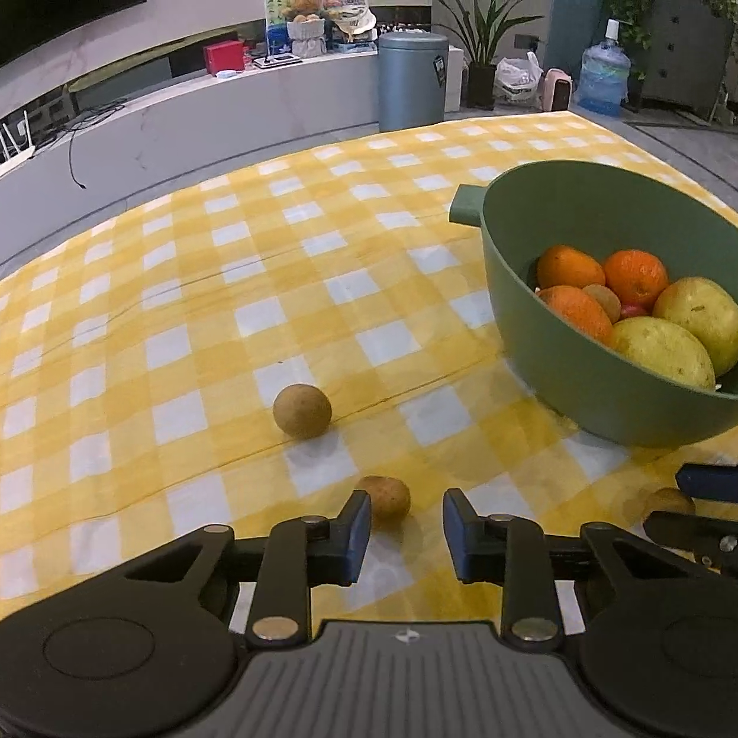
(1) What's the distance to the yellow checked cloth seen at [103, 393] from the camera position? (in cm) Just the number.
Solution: 22.5
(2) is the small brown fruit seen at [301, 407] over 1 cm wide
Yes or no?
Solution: yes
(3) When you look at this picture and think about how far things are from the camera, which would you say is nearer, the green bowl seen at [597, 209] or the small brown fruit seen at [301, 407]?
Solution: small brown fruit
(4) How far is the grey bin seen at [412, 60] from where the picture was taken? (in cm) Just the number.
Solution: 117.5
